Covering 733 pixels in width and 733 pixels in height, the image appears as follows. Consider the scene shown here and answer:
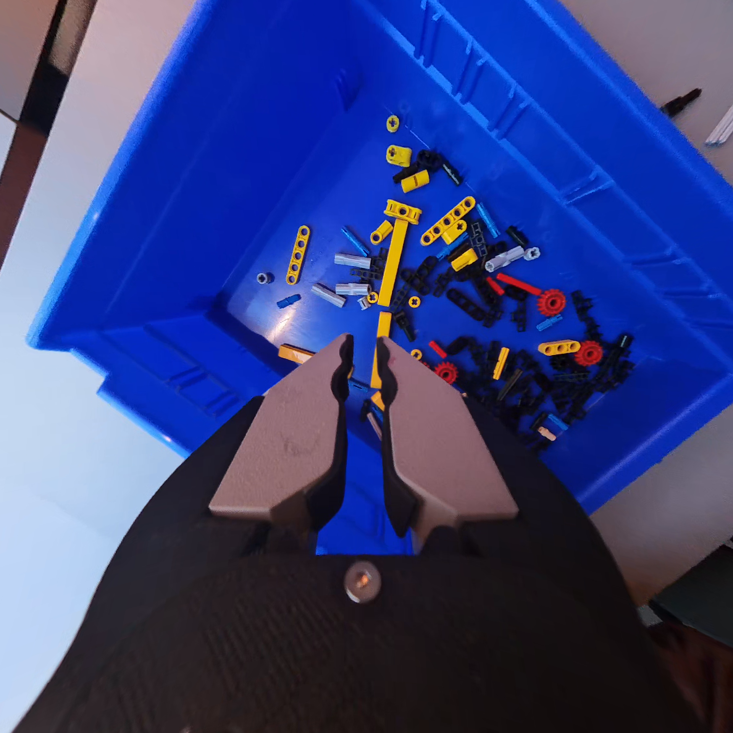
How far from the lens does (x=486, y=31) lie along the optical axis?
0.112 metres

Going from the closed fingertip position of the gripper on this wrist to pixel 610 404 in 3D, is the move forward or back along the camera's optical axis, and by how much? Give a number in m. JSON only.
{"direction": "forward", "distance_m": 0.064}

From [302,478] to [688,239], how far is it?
17.5 cm

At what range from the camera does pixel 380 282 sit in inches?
8.39

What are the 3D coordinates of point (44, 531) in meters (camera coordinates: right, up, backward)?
(-0.302, -0.155, -0.289)

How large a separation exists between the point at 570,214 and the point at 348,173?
0.133m

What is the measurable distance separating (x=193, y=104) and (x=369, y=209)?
110 millimetres

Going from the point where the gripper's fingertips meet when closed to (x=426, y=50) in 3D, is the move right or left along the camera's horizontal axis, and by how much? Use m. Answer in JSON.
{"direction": "right", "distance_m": 0.026}

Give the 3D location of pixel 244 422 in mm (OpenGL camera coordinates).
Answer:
(-34, -16, -85)

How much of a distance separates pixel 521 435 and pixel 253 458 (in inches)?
8.54

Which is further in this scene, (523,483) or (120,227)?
(120,227)

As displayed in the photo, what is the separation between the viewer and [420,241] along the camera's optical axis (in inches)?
8.14

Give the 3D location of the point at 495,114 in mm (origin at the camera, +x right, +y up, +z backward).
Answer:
(58, 114, -139)

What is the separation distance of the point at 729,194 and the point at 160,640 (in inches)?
7.54

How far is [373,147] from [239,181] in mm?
88

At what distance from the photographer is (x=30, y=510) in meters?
0.283

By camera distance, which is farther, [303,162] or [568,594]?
[303,162]

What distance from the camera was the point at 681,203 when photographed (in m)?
0.116

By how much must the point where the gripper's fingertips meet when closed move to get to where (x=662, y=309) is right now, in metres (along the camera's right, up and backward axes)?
(0.164, 0.017, -0.018)

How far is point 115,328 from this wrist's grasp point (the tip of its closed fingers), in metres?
0.132

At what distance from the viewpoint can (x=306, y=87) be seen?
0.158m

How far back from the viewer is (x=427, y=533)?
0.071 meters

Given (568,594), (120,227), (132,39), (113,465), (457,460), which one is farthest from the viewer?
(113,465)

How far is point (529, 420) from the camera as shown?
0.232m

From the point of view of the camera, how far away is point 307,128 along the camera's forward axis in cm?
17.9

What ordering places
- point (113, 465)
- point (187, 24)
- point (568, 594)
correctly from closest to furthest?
point (568, 594)
point (187, 24)
point (113, 465)

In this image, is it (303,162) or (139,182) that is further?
(303,162)
